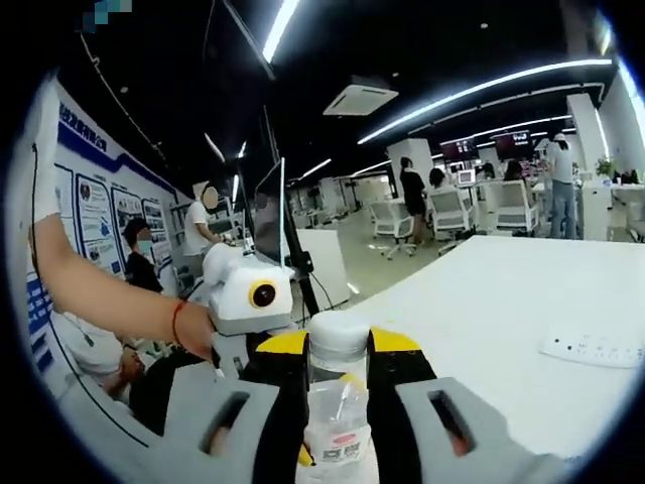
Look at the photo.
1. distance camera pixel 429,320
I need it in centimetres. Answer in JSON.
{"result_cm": 39}
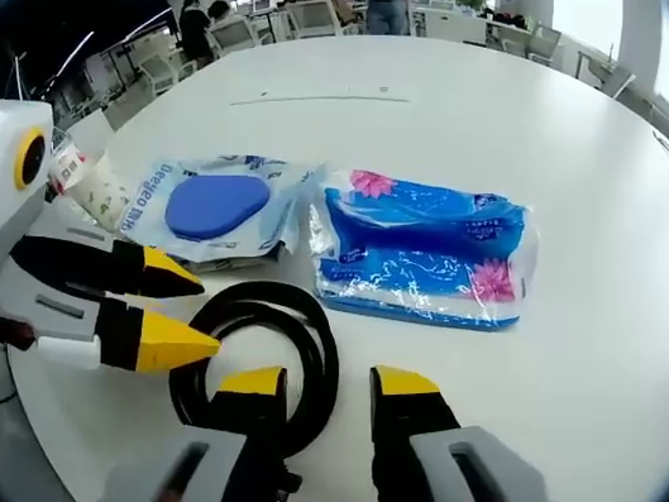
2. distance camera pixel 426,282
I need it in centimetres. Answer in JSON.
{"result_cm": 15}
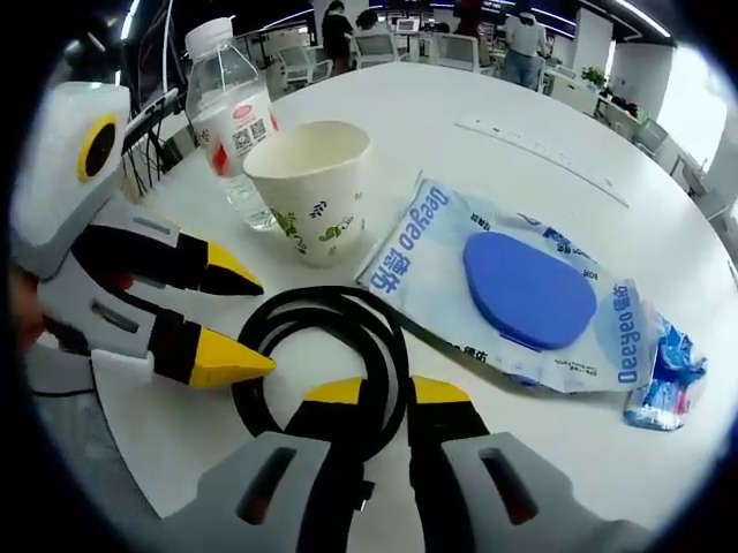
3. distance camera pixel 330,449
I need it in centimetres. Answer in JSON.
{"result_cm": 5}
